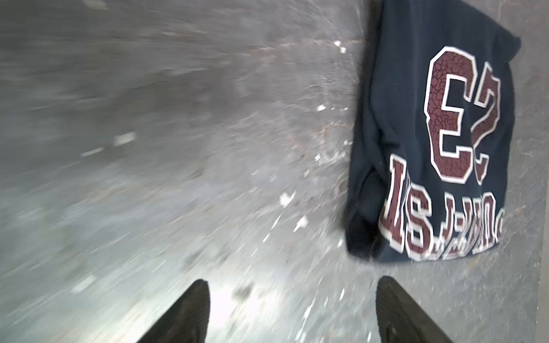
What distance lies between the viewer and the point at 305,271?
20.7 centimetres

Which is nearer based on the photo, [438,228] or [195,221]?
[195,221]

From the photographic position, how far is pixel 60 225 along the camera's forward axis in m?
0.143

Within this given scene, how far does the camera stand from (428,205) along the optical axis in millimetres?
223

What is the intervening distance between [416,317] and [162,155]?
5.89 inches

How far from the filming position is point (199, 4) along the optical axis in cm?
15.7

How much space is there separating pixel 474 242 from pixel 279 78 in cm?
28.0

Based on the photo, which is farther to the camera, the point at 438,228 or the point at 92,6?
the point at 438,228

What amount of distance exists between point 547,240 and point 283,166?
589mm

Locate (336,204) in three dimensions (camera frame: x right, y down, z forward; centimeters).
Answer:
(5.6, 2.7, 21.3)

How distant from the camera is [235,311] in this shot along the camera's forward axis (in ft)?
0.608

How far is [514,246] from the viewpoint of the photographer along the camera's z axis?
355 mm

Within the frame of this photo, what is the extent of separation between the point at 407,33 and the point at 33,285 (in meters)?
0.302

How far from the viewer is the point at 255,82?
0.576ft

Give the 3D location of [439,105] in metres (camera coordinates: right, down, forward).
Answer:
(0.170, -0.064, 0.235)

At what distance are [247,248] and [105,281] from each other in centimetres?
8.4

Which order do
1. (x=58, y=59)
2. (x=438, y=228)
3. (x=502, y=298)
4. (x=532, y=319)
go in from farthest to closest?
(x=532, y=319)
(x=502, y=298)
(x=438, y=228)
(x=58, y=59)

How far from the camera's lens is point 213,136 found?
168 millimetres

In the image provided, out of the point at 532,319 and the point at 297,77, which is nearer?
the point at 297,77

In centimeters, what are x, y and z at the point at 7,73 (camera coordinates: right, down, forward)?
(-13.0, -4.5, 12.9)

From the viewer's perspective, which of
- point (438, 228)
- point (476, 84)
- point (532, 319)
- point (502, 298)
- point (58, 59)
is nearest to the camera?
point (58, 59)

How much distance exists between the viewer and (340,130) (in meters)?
0.208

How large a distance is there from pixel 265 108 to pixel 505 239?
0.414 meters
